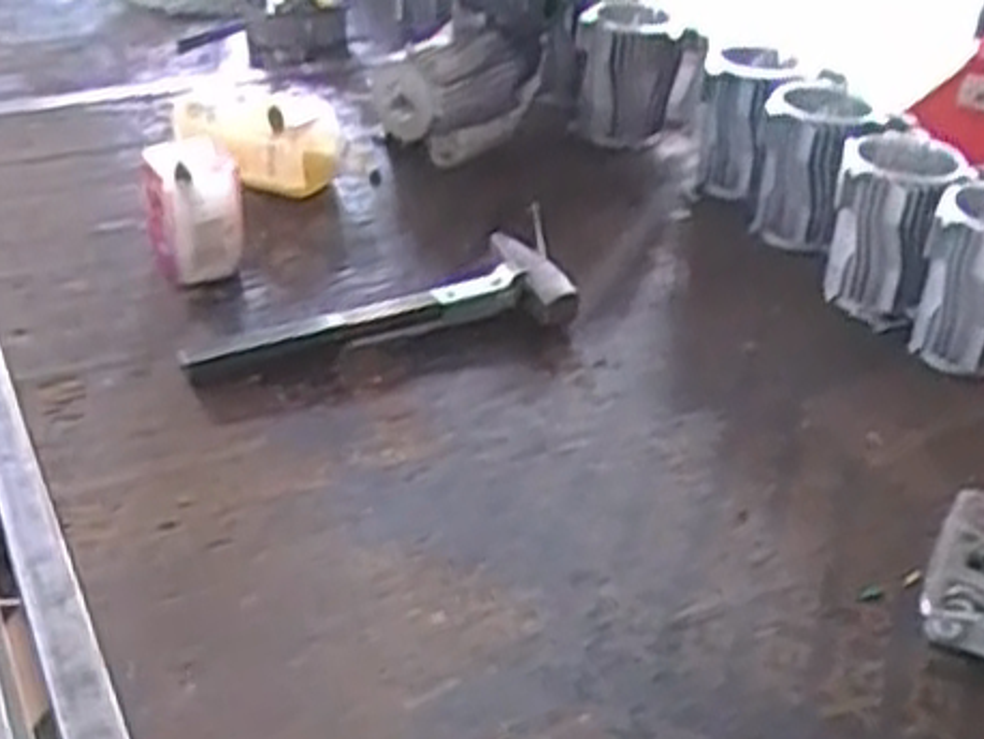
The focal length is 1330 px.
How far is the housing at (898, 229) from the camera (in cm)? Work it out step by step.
Endpoints: (923, 132), (843, 312)
True size ≈ 17.1 cm
Size in the image = √((923 - 843)² + (312 - 132)²) = 197 px
Distance = focal length × true size / size in the image = 1330 × 17.1 / 197 = 115.4 cm
